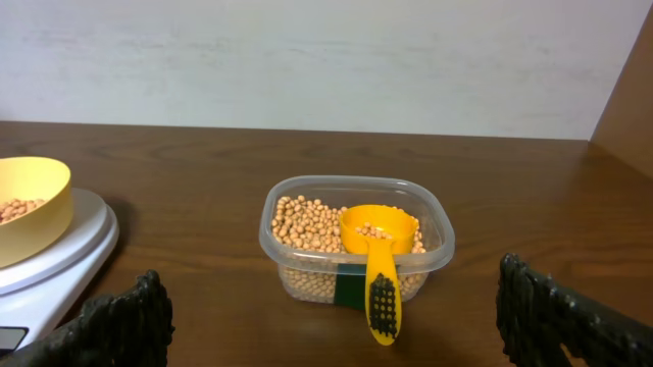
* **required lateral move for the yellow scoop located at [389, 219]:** Right.
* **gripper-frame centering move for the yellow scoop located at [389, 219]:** Right by 2.4 inches and down by 3.6 inches.
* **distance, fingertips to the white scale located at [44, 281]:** 11.4 inches.
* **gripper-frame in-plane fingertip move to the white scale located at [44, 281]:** Left by 9.0 inches and down by 4.5 inches.
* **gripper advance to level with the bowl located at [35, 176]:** 8.4 inches.
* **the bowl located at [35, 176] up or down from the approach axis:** Down.
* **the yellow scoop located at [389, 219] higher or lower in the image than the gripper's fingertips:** Higher.
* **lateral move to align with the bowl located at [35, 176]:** Left by 10.9 inches.
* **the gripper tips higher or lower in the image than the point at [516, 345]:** Higher.
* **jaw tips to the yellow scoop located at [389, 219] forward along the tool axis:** 7.8 inches.
